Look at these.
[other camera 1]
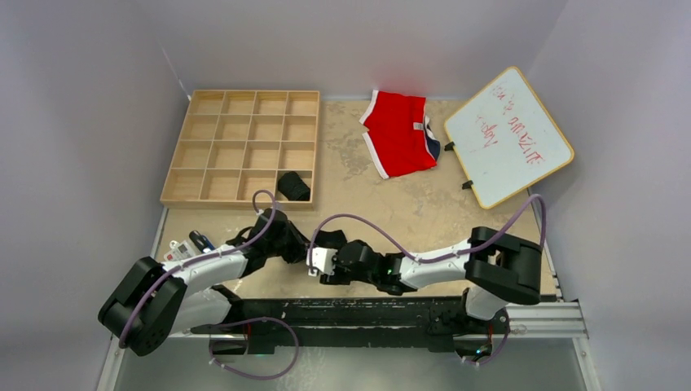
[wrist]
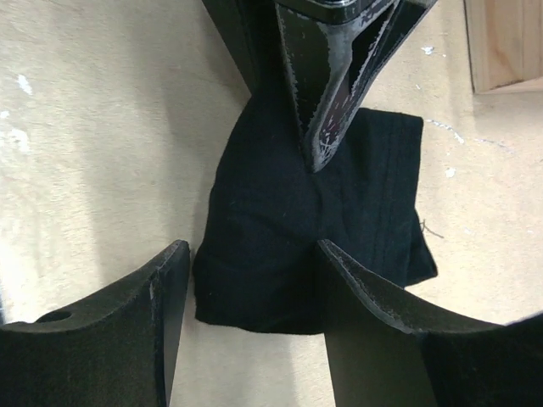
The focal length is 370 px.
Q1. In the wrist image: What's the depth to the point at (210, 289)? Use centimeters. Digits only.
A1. 14.7

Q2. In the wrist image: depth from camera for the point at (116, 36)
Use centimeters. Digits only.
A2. 14.7

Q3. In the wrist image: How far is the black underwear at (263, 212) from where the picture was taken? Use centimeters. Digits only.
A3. 14.6

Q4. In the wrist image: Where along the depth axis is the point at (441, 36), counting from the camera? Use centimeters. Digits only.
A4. 21.6

